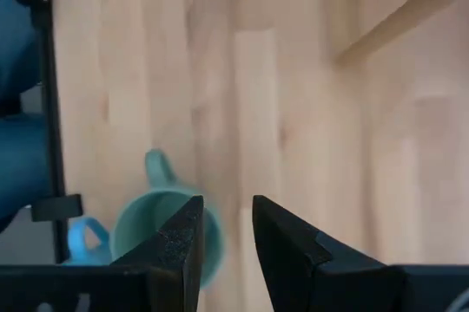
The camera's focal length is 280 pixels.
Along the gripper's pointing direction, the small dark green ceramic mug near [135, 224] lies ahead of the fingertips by 11.7 centimeters.
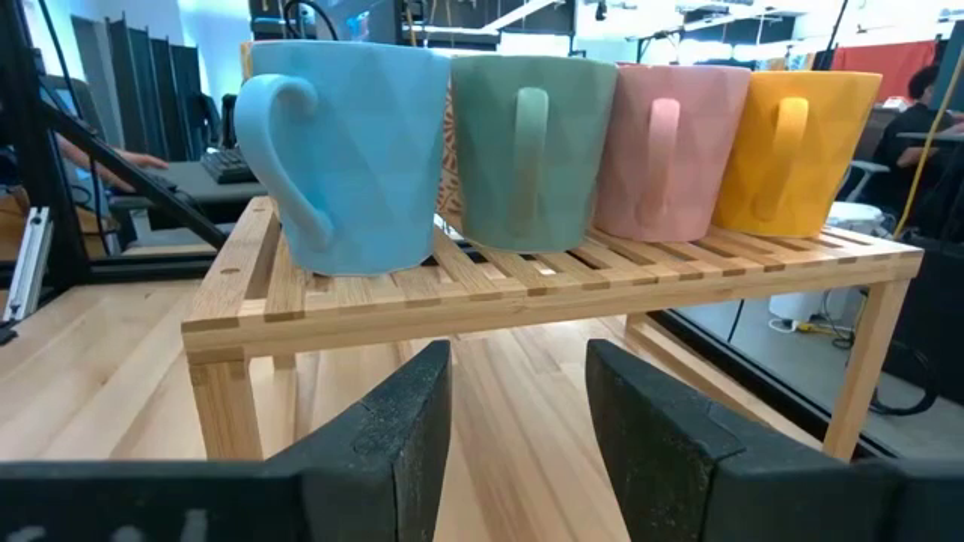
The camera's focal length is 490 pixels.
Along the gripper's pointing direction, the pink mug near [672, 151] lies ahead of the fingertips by 17.0 centimeters.
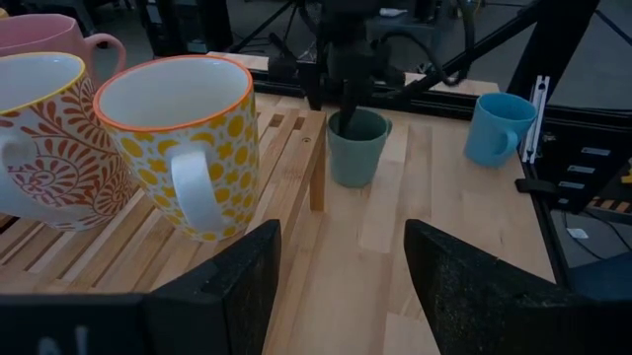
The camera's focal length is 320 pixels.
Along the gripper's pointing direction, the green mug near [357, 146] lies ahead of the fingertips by 33.1 centimeters.
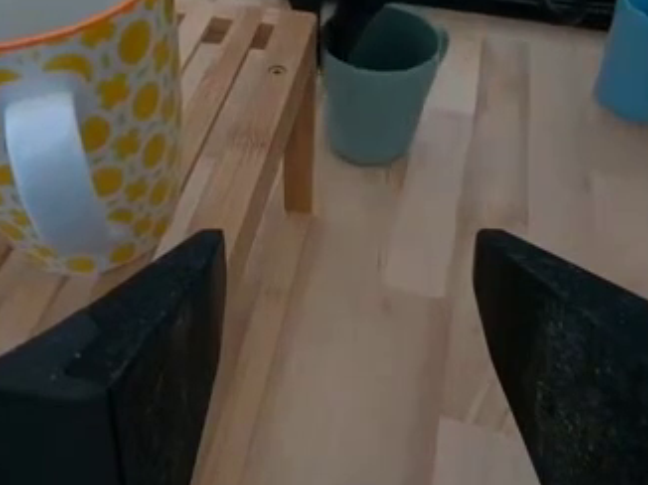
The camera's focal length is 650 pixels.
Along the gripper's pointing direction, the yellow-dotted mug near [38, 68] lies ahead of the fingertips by 5.8 centimeters.
